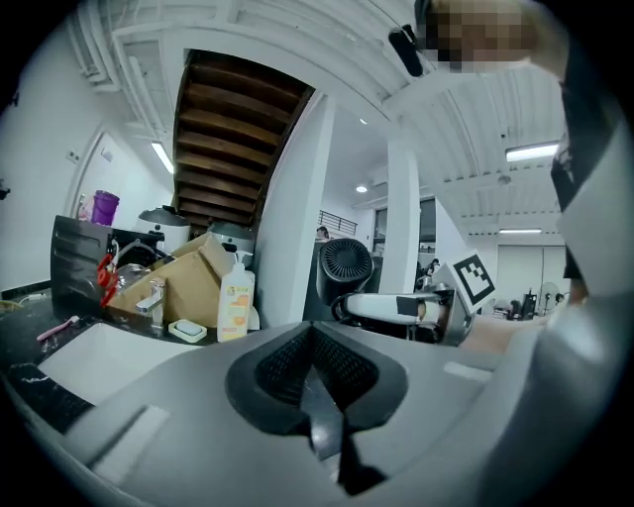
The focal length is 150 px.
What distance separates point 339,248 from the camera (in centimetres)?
19.7

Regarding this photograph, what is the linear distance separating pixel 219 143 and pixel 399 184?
2.01 m

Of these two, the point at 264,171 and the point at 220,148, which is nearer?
the point at 220,148

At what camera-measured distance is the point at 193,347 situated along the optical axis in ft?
1.11

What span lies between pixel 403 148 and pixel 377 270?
1348 mm

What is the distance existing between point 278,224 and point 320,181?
0.64m

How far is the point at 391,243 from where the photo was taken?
1.27 meters

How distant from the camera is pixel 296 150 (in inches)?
56.21

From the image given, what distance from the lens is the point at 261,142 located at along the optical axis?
1431mm

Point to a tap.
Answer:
(155, 294)

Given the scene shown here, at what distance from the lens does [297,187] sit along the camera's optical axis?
1.14m

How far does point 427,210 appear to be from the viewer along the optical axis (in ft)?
15.84

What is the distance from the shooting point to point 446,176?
6.367 ft

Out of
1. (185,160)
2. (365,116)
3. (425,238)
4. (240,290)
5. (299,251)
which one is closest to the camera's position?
(240,290)

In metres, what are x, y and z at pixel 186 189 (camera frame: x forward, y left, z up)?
(1.691, 1.843, 0.895)

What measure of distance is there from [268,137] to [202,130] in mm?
789

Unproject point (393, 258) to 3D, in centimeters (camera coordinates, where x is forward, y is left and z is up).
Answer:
(122.4, -70.3, -6.9)

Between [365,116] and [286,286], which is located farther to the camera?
[365,116]
